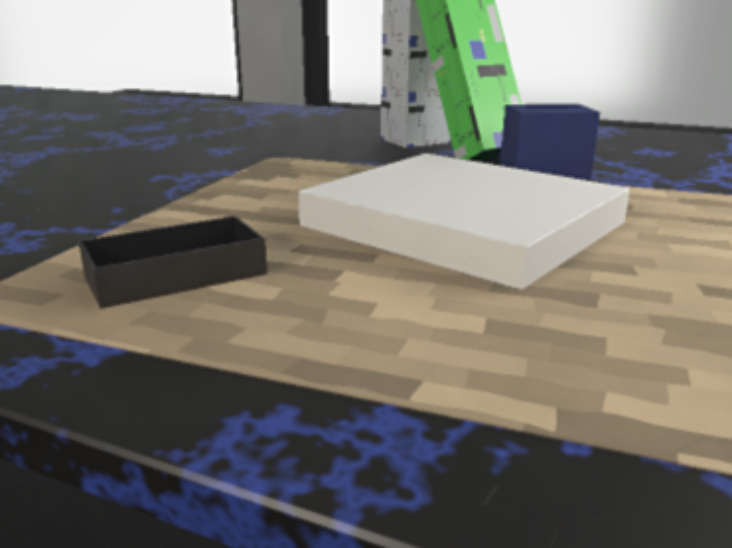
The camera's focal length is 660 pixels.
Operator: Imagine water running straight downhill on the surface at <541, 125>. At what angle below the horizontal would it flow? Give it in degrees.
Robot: 90
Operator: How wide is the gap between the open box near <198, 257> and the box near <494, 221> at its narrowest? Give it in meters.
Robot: 0.060
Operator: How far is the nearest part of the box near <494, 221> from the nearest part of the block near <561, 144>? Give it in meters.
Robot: 0.022
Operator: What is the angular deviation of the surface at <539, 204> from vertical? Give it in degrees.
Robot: 90
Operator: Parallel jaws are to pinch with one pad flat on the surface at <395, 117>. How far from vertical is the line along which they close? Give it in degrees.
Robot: 90
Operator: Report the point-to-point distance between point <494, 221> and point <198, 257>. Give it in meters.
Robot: 0.181
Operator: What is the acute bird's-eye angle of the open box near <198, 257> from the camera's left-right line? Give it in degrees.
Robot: 30
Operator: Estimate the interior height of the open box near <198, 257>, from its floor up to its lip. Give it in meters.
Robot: 0.022
